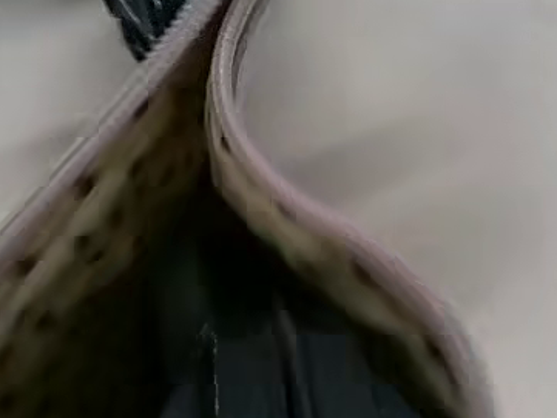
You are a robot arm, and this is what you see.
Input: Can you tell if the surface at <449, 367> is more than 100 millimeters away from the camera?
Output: no
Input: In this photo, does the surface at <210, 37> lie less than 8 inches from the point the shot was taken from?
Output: yes
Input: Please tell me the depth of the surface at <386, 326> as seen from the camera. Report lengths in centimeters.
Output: Around 7.7 centimeters.
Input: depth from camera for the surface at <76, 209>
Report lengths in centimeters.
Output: Depth: 8.4 centimeters.
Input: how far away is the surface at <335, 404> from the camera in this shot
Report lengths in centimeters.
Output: Approximately 6.6 centimeters.
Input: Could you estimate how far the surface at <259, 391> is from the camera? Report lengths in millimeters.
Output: Its depth is about 67 millimeters.
